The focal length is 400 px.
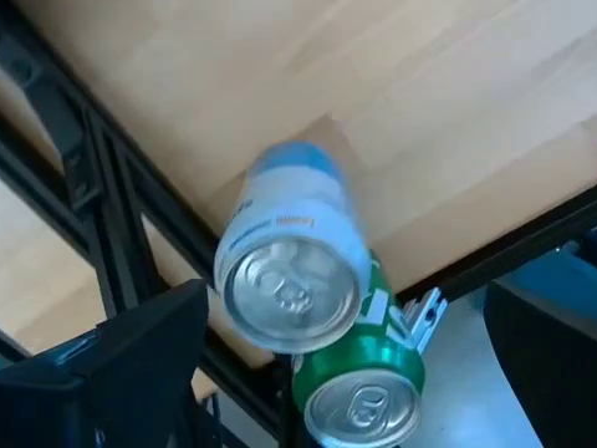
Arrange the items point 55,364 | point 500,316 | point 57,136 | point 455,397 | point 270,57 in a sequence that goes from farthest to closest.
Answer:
point 455,397 > point 270,57 > point 57,136 > point 500,316 > point 55,364

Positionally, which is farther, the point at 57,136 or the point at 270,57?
the point at 270,57

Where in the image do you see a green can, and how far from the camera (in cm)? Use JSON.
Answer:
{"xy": [361, 386], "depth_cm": 18.1}

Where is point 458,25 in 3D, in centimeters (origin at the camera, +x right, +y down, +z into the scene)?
(9.0, -11.2, 22.6)

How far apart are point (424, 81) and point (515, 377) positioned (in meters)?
0.194

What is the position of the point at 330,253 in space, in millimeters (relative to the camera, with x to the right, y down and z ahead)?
(12, 11, 152)

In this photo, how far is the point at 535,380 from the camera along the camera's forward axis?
0.083m

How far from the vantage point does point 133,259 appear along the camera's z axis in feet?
0.641

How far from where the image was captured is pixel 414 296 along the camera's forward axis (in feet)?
1.002

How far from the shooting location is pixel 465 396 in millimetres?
358

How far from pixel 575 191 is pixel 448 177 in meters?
0.088

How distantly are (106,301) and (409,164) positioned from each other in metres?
0.196

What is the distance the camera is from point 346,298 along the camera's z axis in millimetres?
159

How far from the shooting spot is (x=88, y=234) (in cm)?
20.7

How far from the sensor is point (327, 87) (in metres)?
0.243

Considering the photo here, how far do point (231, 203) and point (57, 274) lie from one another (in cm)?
14.5

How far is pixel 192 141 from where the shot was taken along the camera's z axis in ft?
0.852

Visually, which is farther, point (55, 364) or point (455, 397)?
point (455, 397)

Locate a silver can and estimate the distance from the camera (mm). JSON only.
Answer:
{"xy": [290, 266], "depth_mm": 157}
